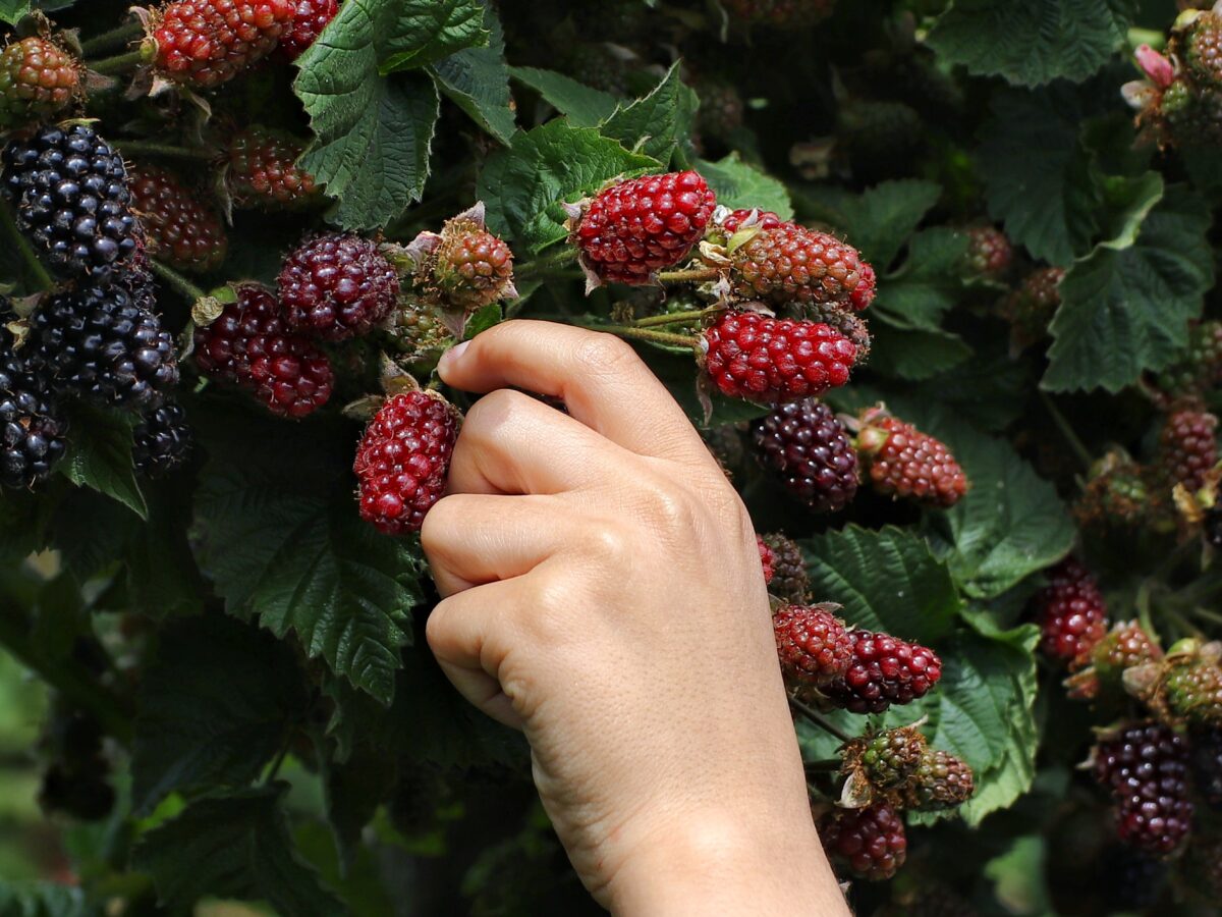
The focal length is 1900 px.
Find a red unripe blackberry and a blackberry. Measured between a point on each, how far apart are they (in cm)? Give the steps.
Red unripe blackberry: at (775, 357), depth ≈ 36.3 cm
Blackberry: at (103, 347), depth ≈ 35.4 cm
Gap in the image plane ≈ 12.6 cm
Depth gap = 36.3 - 35.4 = 0.9 cm
Total distance = √(gap in the image plane² + depth gap²) = √(12.6² + 0.9²) = 12.6 cm
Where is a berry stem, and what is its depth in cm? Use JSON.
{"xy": [161, 149], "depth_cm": 38.2}
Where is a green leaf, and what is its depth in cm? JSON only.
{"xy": [306, 549], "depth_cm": 42.5}
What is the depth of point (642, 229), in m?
0.363
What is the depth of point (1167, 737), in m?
0.489
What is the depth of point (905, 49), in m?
0.536
